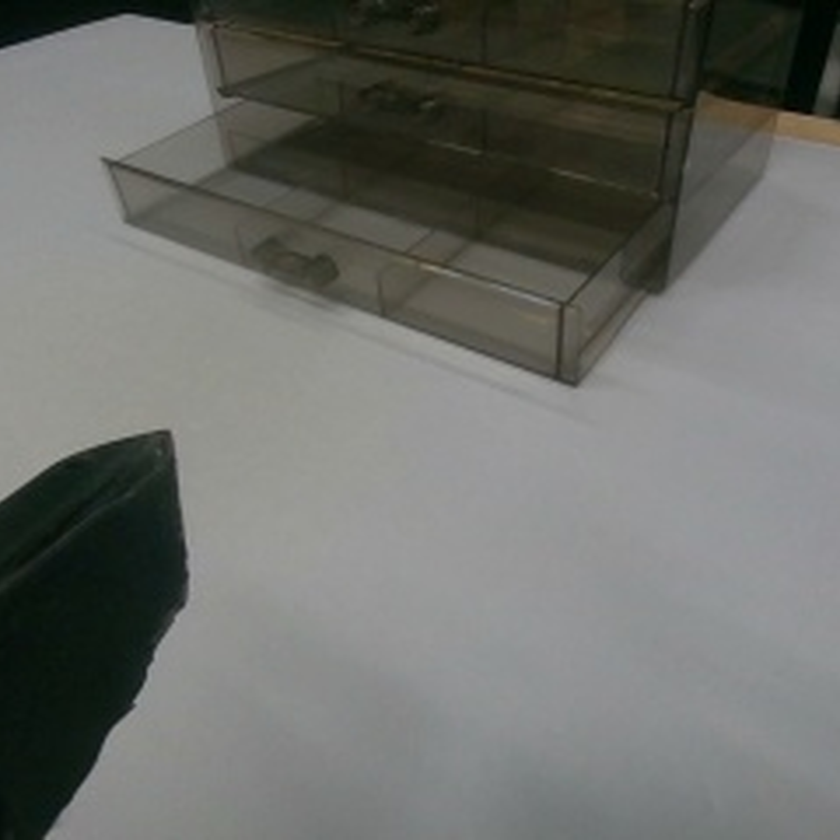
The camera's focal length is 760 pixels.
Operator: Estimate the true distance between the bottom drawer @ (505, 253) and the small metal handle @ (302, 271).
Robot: 0.084 metres
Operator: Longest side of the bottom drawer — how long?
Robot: 0.229 metres
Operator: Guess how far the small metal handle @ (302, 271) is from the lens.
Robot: 0.281 metres
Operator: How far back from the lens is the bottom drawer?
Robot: 0.314 metres
